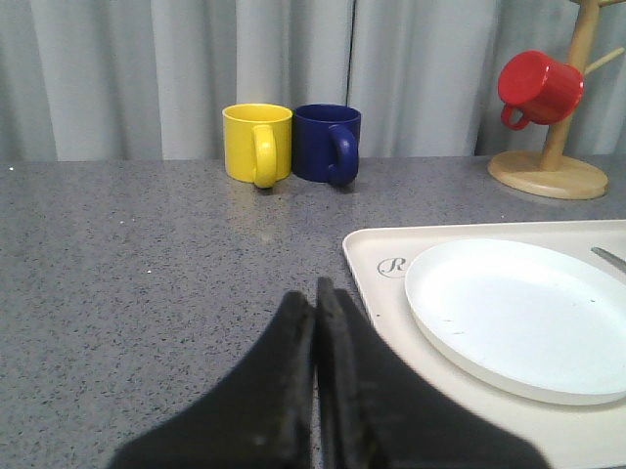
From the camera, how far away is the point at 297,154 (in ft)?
2.060

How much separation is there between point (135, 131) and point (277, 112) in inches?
8.16

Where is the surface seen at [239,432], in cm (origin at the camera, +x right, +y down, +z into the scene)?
(-1.0, 2.8, 6.3)

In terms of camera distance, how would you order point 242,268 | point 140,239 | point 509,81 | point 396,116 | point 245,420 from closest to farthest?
point 245,420 < point 242,268 < point 140,239 < point 509,81 < point 396,116

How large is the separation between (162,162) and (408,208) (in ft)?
1.130

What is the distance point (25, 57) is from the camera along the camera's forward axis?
0.621m

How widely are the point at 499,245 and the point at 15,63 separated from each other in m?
0.631

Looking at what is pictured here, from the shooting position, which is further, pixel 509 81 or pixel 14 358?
pixel 509 81

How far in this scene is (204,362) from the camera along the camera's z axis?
0.330 metres

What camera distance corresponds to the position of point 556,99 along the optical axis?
55.1 cm

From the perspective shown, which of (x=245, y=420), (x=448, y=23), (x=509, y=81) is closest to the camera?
(x=245, y=420)

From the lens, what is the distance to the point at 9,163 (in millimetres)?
641

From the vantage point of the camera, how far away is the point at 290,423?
6.6 cm

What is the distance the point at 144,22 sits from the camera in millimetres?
614

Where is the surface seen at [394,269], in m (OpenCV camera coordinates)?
(0.075, 0.052, 0.444)

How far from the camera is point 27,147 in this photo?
68.1cm

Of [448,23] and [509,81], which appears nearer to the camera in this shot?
[509,81]

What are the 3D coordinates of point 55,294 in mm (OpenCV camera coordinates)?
(-210, 66, 392)

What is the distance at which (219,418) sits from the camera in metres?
0.066

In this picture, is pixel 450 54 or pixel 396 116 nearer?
pixel 450 54

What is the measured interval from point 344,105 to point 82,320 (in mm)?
448

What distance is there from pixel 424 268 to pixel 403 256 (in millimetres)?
40

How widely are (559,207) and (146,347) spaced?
0.492 metres
